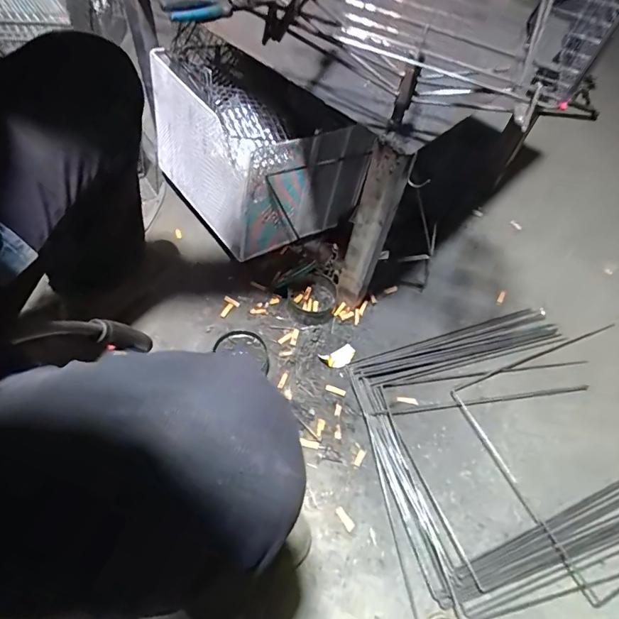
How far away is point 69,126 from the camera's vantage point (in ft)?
1.397

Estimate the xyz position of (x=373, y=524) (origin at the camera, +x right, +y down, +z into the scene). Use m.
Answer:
(0.095, 0.317, 0.627)

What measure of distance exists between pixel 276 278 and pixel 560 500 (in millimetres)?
617

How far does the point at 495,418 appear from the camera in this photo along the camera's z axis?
0.735 meters

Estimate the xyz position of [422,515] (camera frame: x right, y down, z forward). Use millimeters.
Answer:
(167, 304, 627)

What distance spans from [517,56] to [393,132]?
143 mm

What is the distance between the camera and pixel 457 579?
1.908ft

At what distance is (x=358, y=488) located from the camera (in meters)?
0.654

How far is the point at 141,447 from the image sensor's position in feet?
0.630

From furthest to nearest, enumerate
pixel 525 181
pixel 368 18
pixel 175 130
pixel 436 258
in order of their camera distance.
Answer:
pixel 525 181 > pixel 436 258 > pixel 175 130 > pixel 368 18

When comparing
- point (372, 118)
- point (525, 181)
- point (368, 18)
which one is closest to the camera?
point (368, 18)

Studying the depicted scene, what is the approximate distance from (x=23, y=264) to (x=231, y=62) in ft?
1.925

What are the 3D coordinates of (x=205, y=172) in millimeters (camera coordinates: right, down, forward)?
(-196, -257, 798)

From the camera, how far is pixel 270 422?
0.708 feet

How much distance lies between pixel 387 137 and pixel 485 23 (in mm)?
157

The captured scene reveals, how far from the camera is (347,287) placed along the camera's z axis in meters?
0.799

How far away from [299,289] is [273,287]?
52 mm

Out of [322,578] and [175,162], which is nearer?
[322,578]

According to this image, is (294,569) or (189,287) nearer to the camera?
(294,569)

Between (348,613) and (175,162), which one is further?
(175,162)

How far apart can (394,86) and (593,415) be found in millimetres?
659

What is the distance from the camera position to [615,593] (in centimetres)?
59.1

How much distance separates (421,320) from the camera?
2.722ft
